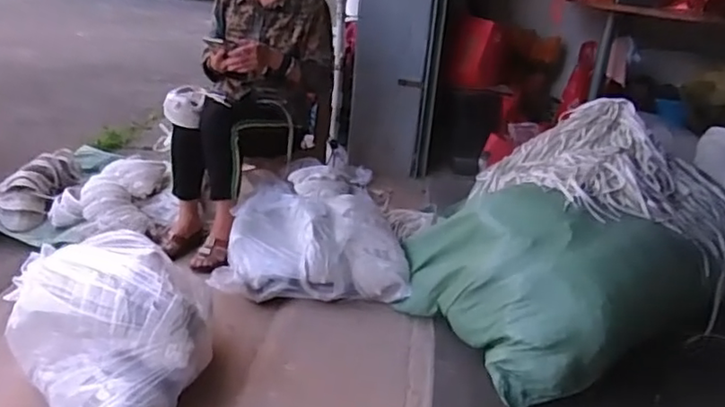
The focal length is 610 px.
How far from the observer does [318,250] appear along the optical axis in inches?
66.38

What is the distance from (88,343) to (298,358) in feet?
1.55

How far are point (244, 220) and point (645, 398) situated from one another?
4.036 feet

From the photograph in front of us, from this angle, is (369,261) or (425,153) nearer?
(369,261)

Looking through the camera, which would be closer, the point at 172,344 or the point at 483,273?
the point at 172,344

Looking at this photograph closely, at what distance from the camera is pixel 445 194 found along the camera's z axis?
266.1cm

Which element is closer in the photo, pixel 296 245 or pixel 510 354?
pixel 510 354

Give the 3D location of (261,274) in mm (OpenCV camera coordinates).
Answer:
(-282, 200, 1710)

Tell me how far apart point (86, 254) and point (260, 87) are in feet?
3.11

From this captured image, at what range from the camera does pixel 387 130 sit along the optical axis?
2738 millimetres

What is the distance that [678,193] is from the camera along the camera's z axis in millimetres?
1586

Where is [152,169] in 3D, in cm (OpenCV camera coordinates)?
(-75.3, -12.0, 218.9)

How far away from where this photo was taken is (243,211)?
193.2cm

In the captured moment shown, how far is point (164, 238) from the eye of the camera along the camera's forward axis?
2.04 metres

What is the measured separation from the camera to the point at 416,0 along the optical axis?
246.4cm

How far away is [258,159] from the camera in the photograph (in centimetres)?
209.6

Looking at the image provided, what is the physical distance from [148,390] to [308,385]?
0.36 metres

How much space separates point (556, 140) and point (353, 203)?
61.5 centimetres

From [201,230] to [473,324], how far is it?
1.11m

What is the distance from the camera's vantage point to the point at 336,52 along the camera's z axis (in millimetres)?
2642

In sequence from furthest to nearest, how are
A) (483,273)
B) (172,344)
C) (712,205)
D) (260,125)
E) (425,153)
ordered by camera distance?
(425,153) > (260,125) > (712,205) > (483,273) > (172,344)

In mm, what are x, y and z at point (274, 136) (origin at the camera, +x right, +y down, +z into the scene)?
(-298, -226, 2064)

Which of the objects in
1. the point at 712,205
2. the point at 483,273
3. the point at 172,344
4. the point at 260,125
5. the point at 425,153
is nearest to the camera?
the point at 172,344
